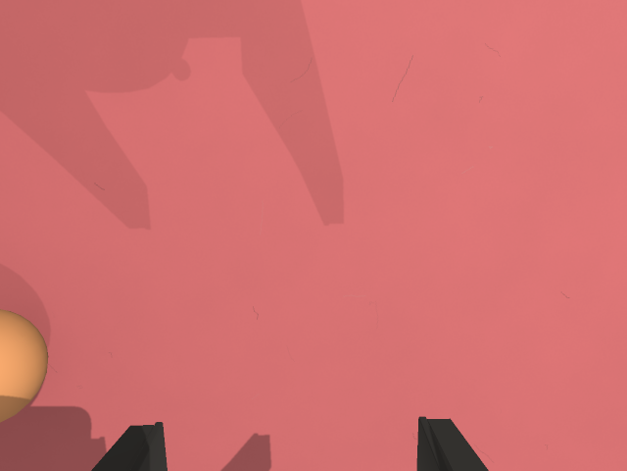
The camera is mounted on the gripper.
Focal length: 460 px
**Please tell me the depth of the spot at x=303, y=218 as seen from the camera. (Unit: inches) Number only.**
7

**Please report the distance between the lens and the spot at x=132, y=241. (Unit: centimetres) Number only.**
18

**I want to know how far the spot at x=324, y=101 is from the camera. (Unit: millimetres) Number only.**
174

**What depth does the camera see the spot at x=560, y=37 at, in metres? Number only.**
0.17

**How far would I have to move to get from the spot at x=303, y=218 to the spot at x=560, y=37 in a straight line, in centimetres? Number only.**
12

